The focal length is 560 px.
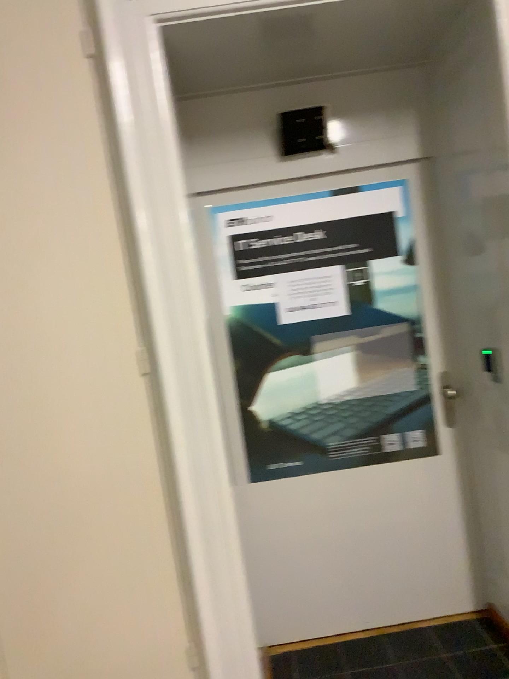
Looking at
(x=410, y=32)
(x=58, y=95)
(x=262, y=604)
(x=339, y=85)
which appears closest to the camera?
(x=58, y=95)

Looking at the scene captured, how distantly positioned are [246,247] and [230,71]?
26.1 inches

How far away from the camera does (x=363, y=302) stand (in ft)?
7.75

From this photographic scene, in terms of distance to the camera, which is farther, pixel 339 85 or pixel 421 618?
pixel 421 618

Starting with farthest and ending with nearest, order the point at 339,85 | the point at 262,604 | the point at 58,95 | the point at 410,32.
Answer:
the point at 262,604 > the point at 339,85 > the point at 410,32 > the point at 58,95

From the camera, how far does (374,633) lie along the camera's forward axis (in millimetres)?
2396

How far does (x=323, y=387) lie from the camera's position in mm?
2385

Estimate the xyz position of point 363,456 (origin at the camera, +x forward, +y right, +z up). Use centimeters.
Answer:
(241, 47, -53)

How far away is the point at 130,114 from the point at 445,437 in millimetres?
1784

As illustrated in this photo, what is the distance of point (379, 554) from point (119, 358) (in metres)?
1.49

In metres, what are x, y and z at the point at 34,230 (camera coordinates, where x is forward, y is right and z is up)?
(1.70, -0.66, 0.30)

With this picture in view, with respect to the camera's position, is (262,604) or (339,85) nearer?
(339,85)

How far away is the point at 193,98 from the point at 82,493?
1.53 meters

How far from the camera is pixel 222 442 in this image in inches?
67.7

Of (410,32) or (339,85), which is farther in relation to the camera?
(339,85)

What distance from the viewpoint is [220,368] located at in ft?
5.65

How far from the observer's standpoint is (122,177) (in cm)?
169

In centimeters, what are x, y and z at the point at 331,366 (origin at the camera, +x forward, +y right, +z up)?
(238, 33, -14)

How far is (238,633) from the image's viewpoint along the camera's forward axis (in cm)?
175

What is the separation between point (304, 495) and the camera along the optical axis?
242cm

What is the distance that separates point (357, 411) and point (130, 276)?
3.87 ft

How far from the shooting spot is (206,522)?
5.68 ft

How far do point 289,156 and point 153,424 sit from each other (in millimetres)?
1227
